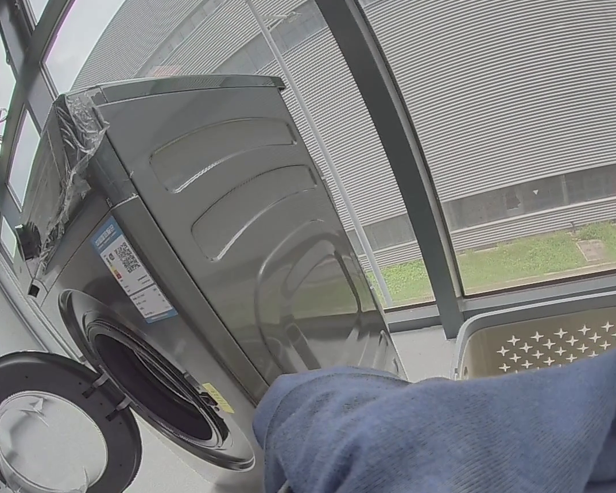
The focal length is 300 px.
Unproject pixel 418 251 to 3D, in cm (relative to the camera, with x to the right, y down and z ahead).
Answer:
(36.2, 1.0, 95.2)

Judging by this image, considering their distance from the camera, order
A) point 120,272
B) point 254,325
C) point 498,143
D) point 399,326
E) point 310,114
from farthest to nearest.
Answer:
point 399,326 → point 310,114 → point 498,143 → point 254,325 → point 120,272

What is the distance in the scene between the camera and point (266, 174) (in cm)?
43.1

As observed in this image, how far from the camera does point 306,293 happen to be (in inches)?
16.82

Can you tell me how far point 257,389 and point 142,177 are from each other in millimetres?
250

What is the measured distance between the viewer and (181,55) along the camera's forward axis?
3.218 ft

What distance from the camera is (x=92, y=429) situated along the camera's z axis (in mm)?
510

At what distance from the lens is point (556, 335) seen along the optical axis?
370 millimetres

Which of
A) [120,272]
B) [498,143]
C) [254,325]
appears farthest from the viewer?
[498,143]

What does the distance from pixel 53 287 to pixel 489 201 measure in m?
1.06

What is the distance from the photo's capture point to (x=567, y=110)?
62.0 cm

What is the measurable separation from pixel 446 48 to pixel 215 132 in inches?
27.43

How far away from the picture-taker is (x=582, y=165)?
0.65 m

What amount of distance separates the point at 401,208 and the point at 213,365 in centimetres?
77.0

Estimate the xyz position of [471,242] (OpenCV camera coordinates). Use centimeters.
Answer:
(52.4, -2.8, 89.0)

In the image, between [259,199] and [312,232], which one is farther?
[312,232]

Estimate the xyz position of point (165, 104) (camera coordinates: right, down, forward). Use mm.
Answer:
(-157, -162, 311)

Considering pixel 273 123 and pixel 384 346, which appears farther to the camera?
pixel 384 346

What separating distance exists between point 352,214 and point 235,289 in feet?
2.36

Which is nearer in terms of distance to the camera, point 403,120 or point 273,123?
point 273,123

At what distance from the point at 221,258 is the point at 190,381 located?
0.18m

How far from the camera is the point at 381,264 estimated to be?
3.430 ft

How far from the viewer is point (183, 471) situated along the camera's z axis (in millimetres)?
827
